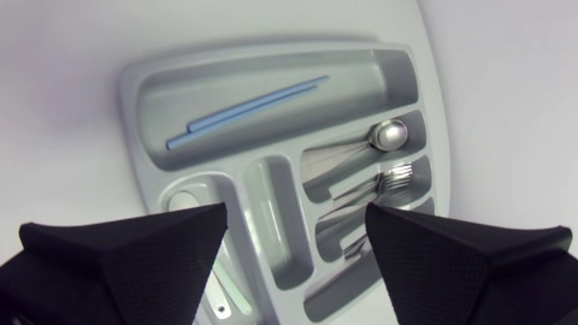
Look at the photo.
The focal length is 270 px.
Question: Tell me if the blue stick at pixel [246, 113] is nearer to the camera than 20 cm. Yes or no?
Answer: No.

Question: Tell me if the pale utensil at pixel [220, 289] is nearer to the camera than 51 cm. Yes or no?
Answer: Yes.

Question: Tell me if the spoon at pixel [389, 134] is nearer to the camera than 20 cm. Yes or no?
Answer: No.

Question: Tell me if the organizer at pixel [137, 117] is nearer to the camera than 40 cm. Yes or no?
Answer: Yes.

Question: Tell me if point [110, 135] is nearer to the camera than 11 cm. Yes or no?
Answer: No.

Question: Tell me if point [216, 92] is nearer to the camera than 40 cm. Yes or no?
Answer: Yes.

